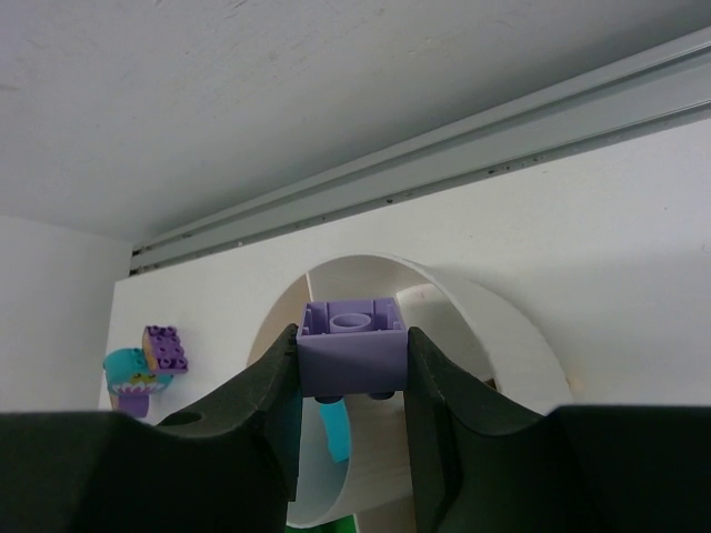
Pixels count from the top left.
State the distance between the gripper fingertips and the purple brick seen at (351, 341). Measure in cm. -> approx. 2.1 cm
